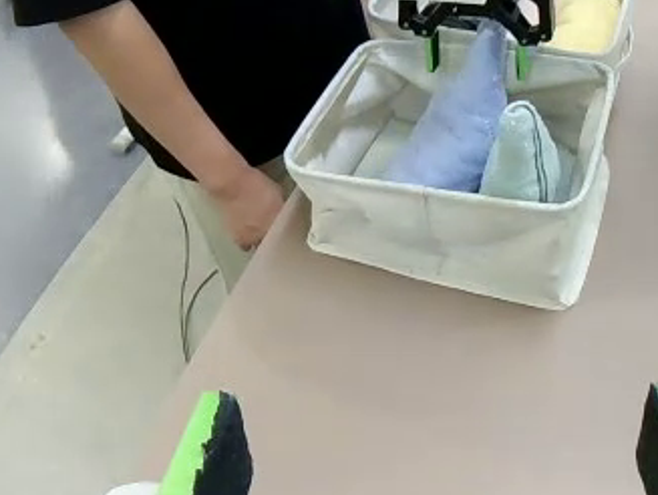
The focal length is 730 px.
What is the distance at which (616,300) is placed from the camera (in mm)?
657

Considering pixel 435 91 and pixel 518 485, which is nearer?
pixel 518 485

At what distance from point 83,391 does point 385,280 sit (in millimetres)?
1274

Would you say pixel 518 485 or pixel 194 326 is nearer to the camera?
pixel 518 485

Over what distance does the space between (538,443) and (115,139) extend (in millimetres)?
2058

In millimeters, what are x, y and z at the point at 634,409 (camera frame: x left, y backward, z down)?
(-262, -585, 144)

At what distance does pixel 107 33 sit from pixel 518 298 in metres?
0.465

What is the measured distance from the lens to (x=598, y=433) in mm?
578

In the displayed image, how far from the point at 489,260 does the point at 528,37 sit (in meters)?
0.209

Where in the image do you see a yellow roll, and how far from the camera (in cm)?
(586, 23), 78.2 cm

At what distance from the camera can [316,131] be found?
724mm

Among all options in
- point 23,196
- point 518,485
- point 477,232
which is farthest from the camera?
point 23,196

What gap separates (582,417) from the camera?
0.590m

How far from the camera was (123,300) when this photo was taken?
190.6cm

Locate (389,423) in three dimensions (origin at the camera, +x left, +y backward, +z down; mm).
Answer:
(-50, -618, 153)

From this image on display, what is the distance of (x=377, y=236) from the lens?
69.6cm

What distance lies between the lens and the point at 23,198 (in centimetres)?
225.2

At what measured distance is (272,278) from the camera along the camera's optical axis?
73.5cm
